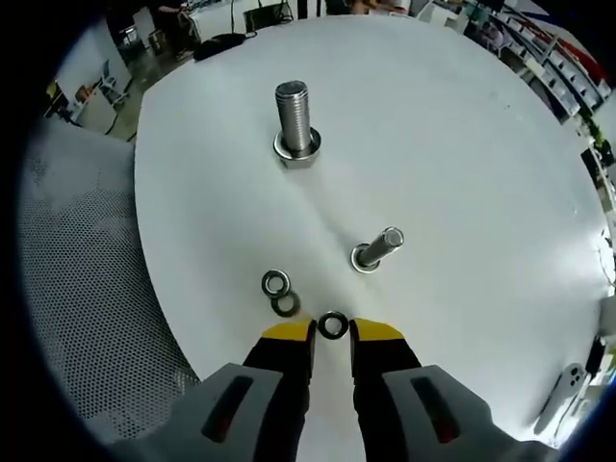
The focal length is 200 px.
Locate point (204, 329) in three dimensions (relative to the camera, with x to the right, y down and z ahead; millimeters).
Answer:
(-88, 73, 120)

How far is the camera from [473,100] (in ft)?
0.66

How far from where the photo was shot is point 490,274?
129 mm

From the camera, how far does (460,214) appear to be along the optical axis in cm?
14.5

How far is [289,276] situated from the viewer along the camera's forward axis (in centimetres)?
13.2

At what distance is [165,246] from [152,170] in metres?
0.10

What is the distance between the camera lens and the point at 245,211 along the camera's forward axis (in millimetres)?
146

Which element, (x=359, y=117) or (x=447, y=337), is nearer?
(x=447, y=337)

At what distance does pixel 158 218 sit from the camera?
0.478 ft

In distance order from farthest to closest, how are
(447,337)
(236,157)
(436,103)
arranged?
(436,103) → (236,157) → (447,337)

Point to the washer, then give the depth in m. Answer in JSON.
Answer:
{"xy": [332, 324], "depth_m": 0.123}

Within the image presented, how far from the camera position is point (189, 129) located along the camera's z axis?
17.6 centimetres

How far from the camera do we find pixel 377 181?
152mm

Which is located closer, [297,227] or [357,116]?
[297,227]

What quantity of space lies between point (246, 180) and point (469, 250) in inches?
7.52

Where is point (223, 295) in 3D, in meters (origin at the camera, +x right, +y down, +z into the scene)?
(-0.070, 0.046, 0.128)

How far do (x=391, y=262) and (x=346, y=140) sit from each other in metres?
0.11

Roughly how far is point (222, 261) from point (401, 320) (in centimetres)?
13.3

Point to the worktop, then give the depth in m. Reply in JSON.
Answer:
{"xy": [462, 145], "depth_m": 0.168}
